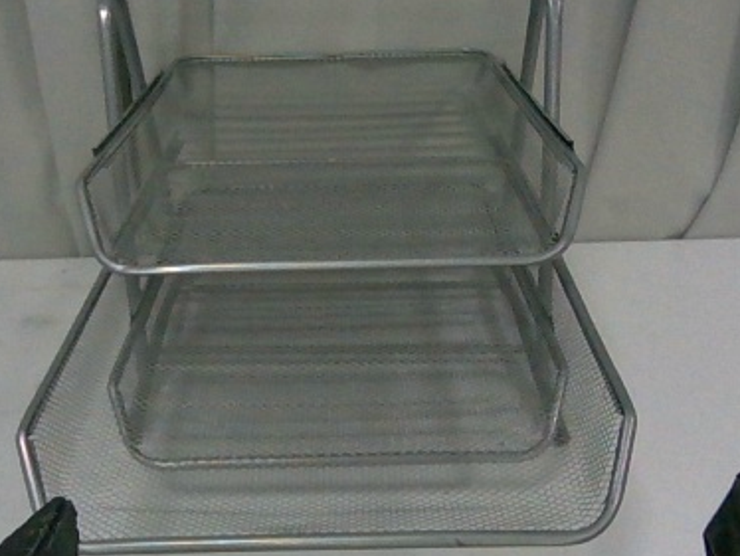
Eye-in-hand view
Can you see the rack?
Yes

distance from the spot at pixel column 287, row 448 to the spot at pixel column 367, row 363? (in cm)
Going straight from the spot at pixel column 287, row 448 to the spot at pixel column 367, row 363 covers 11.2 cm.

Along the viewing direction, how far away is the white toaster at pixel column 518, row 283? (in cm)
I don't see the white toaster anywhere in the frame.

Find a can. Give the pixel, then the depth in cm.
This image doesn't seem to have a can in it.

